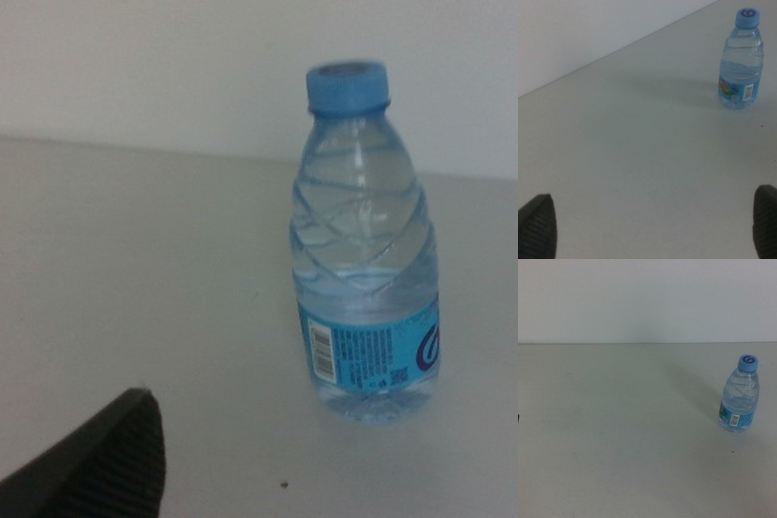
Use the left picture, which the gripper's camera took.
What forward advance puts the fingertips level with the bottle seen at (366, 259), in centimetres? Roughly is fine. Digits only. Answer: 15
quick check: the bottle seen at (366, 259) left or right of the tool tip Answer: right
